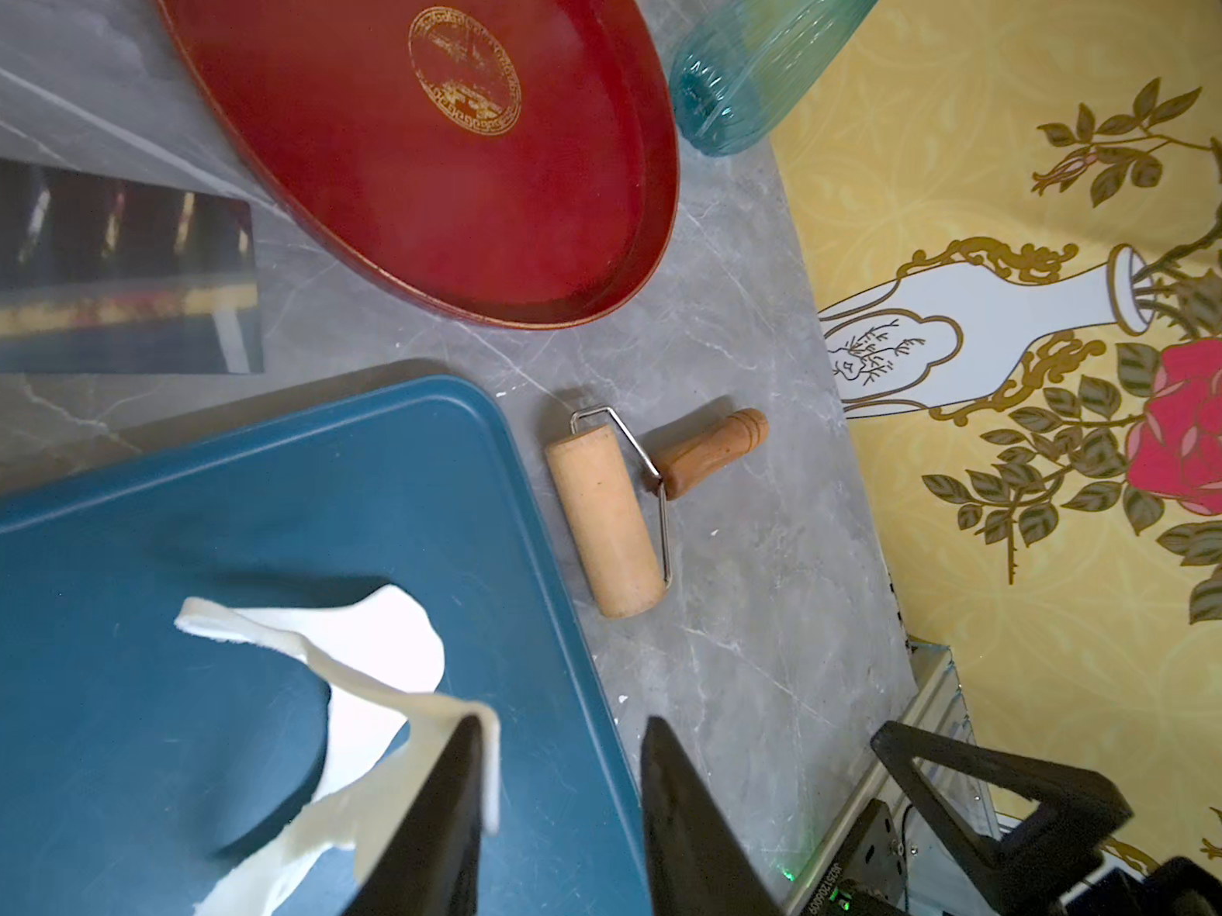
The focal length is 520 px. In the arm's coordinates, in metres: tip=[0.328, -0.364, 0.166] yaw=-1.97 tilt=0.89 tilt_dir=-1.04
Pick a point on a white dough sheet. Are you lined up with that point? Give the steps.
White dough sheet: at (373, 644)
Where the gripper would land if lowered vertically: (344, 647)
Gap right in the picture: about 0.012 m
Gap up in the picture: about 0.000 m
Picture right, in the arm's axes = (cos(yaw), sin(yaw)) = (cos(-1.97), sin(-1.97)) = (-0.389, -0.921)
Picture up, in the arm's axes = (-sin(yaw), cos(yaw)) = (0.921, -0.389)
Move = gap right * picture right + gap up * picture up = 0.012 * (-0.389, -0.921) + 0.000 * (0.921, -0.389) = (-0.005, -0.011) m
Target = tip + move = (0.328, -0.364) + (-0.005, -0.011) = (0.323, -0.375) m
Length of the move = sqrt((-0.005)^2 + (-0.011)^2) = 0.012 m
Lined up (within 0.02 m)? 0.012 < 0.02, so yes
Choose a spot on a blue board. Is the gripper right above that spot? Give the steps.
Blue board: at (57, 758)
Where the gripper would land if lowered vertically: (344, 647)
Gap right in the picture: about -0.084 m
Gap up in the picture: about -0.026 m
Picture right, in the arm's axes = (cos(yaw), sin(yaw)) = (cos(-1.97), sin(-1.97)) = (-0.389, -0.921)
Picture up, in the arm's axes = (-sin(yaw), cos(yaw)) = (0.921, -0.389)
Move = gap right * picture right + gap up * picture up = -0.084 * (-0.389, -0.921) + (-0.026) * (0.921, -0.389) = (0.009, 0.087) m
Target = tip + move = (0.328, -0.364) + (0.009, 0.087) = (0.337, -0.277) m
Length of the move = sqrt(0.009^2 + 0.087^2) = 0.087 m
Lined up (within 0.02 m)? 0.087 >= 0.02, so no
